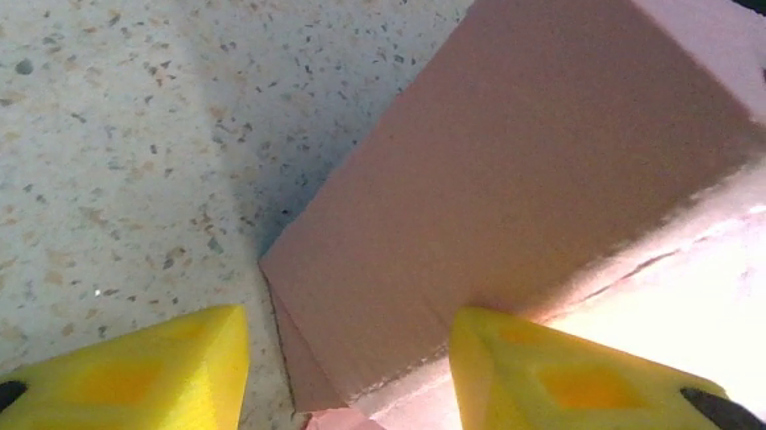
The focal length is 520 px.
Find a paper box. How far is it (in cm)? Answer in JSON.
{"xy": [579, 131], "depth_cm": 7.0}
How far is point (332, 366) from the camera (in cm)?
11.8
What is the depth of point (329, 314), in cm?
11.5
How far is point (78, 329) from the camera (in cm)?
10.2
